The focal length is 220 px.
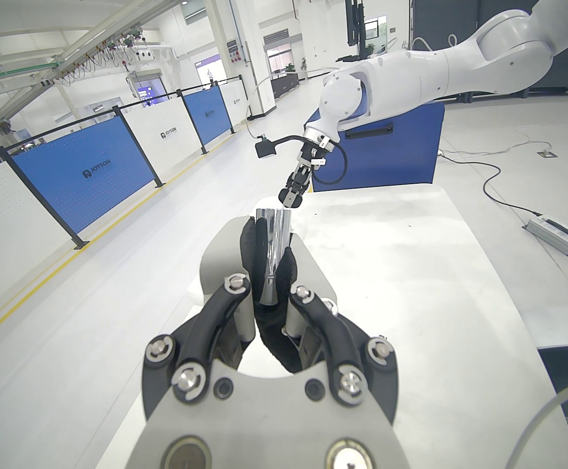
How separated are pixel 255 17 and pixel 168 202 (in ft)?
17.909

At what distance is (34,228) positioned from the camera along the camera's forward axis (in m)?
1.951

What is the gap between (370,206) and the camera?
2.102 feet

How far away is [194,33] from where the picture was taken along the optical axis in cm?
534.5

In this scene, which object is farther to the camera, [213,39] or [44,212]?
[213,39]

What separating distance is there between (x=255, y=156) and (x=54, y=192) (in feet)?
8.349

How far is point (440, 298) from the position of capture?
1.230ft

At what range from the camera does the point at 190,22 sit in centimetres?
519.5

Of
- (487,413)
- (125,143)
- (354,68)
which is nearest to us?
(487,413)

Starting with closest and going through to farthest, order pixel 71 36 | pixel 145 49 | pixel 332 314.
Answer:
pixel 332 314
pixel 71 36
pixel 145 49

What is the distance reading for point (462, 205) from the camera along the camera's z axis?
148.8 centimetres

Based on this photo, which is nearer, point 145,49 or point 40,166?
point 40,166

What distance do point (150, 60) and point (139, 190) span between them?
16.150 ft

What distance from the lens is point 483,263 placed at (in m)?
0.411

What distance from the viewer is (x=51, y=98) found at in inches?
163.39

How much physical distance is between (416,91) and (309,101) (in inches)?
241.29

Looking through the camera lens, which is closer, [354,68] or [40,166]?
[354,68]

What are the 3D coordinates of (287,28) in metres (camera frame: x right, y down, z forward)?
(0.117, -5.808, 5.854)

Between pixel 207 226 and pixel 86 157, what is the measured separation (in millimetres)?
1871

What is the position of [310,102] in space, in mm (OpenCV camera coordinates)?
(679, -3378, 5504)

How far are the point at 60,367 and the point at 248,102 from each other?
623.4 centimetres

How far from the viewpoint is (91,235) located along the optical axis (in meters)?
2.432

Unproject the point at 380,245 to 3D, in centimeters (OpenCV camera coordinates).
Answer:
(22.4, 2.5, 50.9)
